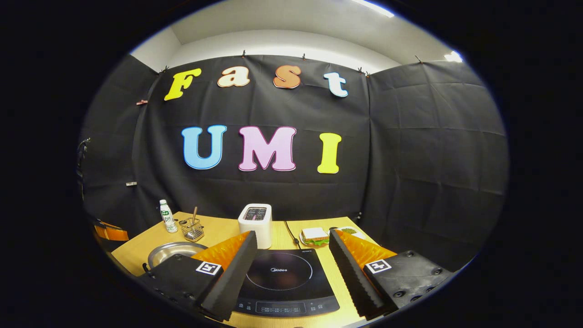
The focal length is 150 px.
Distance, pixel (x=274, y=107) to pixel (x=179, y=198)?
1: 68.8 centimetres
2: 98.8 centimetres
2
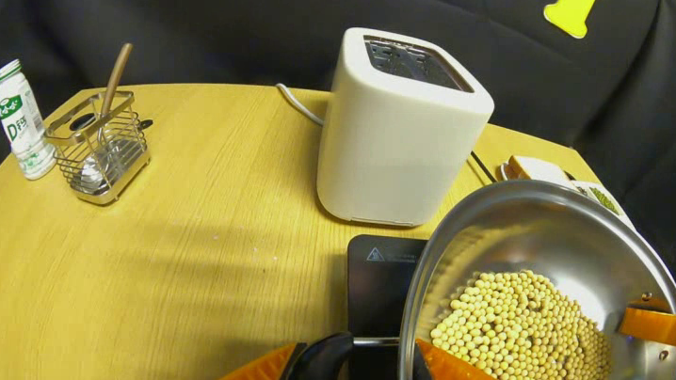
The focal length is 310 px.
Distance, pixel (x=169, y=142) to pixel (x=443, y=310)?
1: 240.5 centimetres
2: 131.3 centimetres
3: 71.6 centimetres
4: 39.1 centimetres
4
